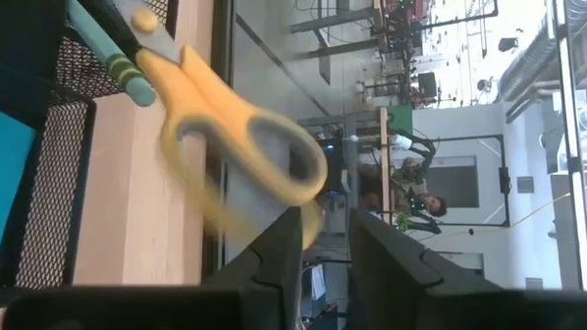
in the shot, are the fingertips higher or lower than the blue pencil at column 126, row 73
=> lower
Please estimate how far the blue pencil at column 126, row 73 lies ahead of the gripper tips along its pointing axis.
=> 2.4 in
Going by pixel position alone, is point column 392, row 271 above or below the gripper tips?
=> below
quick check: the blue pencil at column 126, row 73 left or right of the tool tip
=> left
